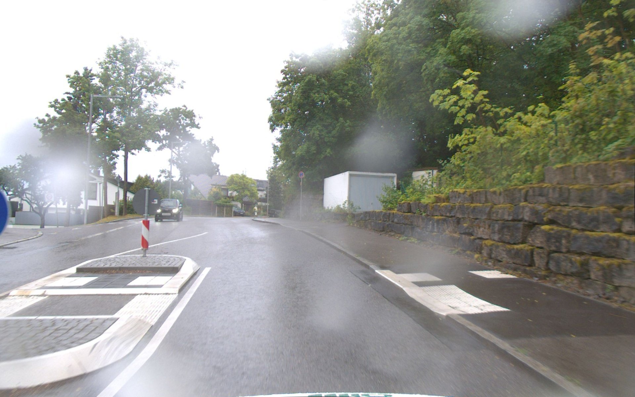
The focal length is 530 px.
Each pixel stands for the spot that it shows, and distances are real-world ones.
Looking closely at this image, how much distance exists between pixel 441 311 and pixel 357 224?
51.5 feet

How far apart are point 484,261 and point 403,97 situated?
16.5m

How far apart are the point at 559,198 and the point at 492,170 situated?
4672 mm

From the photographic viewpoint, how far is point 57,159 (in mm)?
4793

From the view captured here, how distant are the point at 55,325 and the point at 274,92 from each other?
37.2 metres

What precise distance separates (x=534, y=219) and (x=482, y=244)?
195 centimetres

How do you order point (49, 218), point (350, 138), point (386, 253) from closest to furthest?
point (49, 218), point (386, 253), point (350, 138)

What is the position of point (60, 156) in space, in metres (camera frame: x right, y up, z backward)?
(-2.38, 0.34, -4.85)

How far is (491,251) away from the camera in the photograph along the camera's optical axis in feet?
37.6

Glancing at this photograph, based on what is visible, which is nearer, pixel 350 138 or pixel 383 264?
pixel 383 264

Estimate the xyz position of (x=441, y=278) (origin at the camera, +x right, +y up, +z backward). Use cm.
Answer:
(204, -135, -916)

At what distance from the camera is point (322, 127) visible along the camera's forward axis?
3615 cm

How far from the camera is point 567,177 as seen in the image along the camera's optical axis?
30.9 ft

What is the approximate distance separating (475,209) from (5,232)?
34.6 ft

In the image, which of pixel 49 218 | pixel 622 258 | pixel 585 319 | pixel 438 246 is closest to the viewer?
pixel 49 218

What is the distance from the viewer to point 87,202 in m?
4.99

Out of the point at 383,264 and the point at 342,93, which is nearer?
the point at 383,264

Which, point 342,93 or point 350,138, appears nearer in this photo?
point 350,138

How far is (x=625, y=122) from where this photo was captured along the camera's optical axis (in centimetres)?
934

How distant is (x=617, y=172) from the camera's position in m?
8.24

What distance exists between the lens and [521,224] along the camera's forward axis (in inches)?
411

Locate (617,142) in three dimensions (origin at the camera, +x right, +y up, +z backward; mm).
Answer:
(4579, 789, -8288)

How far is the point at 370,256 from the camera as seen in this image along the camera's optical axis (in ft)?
39.2
